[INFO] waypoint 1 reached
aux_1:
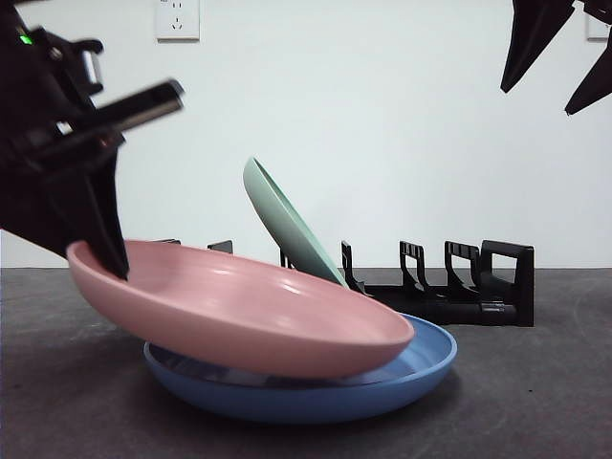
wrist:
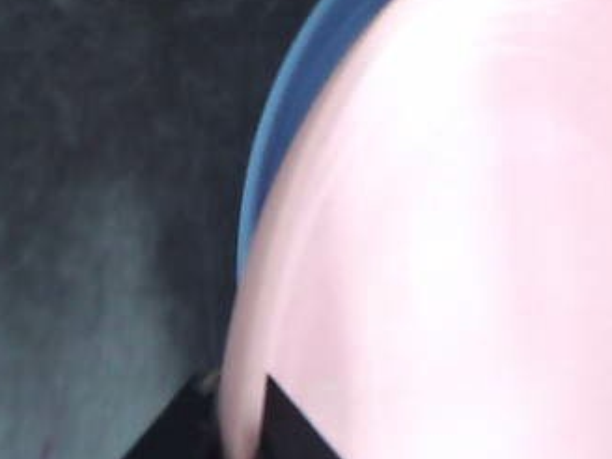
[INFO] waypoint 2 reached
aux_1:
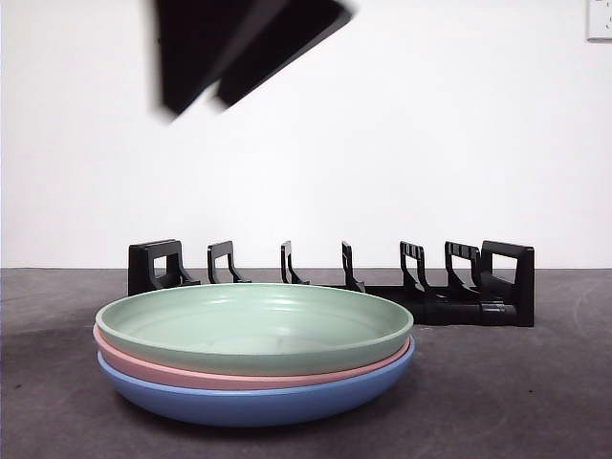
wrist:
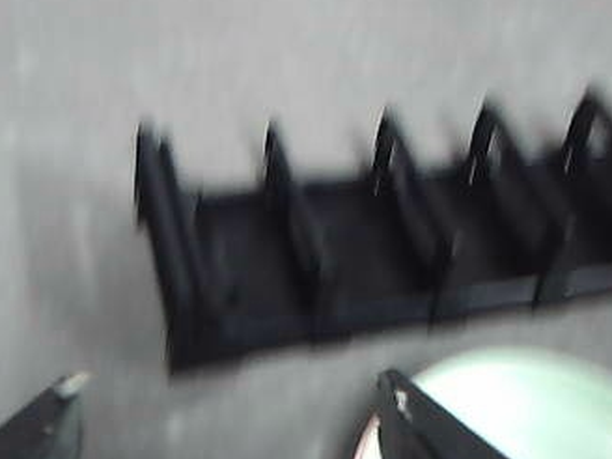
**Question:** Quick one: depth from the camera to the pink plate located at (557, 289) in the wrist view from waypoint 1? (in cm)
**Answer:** Approximately 19.9 centimeters.

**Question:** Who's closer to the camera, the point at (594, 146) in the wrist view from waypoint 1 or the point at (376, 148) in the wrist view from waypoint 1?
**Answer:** The point at (376, 148) in the wrist view from waypoint 1.

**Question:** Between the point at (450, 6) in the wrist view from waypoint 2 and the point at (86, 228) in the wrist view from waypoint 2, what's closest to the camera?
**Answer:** The point at (86, 228) in the wrist view from waypoint 2.

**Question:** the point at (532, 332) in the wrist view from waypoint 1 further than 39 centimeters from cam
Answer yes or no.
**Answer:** No.

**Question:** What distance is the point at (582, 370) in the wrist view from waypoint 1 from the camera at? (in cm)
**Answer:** Approximately 20.4 centimeters.

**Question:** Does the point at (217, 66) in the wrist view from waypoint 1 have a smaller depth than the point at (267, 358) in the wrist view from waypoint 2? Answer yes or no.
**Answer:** Yes.

